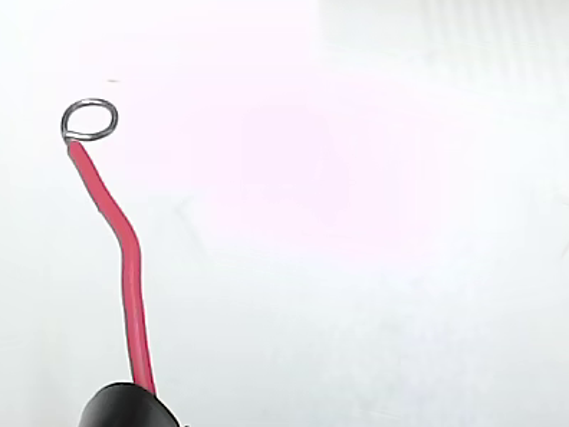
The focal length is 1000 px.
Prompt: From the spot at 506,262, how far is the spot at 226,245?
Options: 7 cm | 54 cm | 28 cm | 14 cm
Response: 7 cm

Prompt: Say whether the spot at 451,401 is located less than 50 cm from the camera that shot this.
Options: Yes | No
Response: Yes

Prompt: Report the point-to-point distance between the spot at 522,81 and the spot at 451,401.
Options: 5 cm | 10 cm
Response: 10 cm

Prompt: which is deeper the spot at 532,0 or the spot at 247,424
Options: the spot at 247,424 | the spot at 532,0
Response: the spot at 532,0

